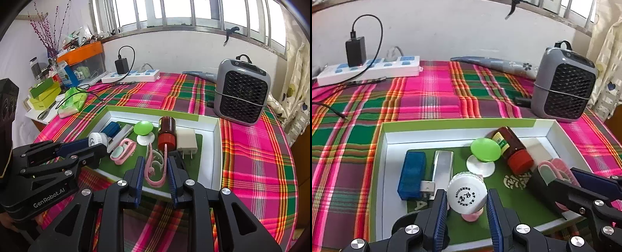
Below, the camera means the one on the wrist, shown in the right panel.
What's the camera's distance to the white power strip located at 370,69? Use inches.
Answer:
Approximately 13.5 in.
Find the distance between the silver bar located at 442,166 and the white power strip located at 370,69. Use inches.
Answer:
Best guess: 11.5 in.
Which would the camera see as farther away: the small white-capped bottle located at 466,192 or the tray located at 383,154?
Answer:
the tray
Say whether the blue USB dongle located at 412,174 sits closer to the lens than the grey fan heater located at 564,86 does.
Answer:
Yes.
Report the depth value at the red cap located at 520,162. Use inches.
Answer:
It's 7.4 in away.
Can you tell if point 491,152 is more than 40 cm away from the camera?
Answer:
No.
